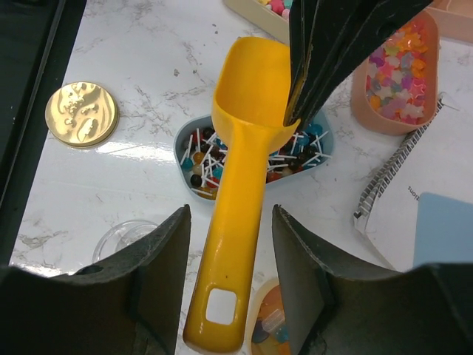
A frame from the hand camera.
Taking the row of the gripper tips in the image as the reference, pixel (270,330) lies below it.
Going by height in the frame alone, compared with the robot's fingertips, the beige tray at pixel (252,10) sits higher.
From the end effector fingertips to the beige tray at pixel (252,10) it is 350 millimeters.
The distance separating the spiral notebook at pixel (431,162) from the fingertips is 368 millimeters.
